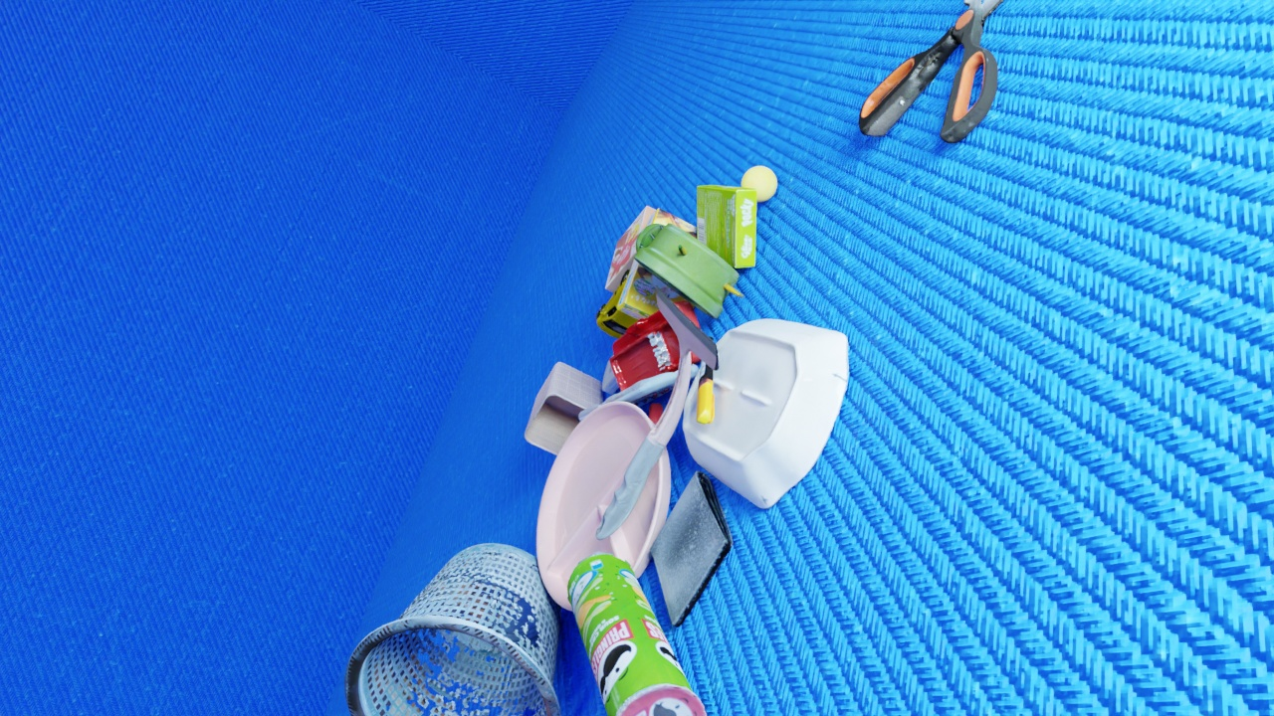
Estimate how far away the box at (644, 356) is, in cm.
107.2
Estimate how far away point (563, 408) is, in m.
1.269
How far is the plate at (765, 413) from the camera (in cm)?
81.8
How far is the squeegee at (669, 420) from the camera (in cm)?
89.6
